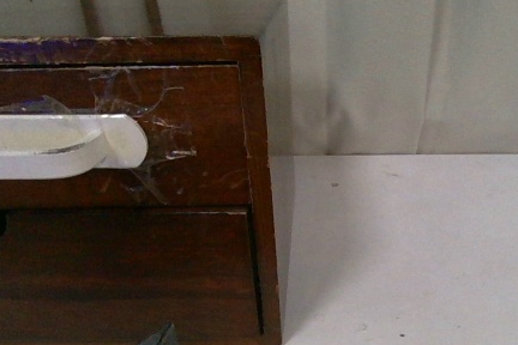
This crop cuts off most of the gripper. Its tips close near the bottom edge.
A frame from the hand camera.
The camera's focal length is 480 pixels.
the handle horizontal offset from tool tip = left by 163 millimetres
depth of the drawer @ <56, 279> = 303 millimetres
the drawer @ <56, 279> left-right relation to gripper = left
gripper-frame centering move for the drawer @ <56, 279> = left by 180 millimetres, then down by 110 millimetres
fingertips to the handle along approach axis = 165 millimetres
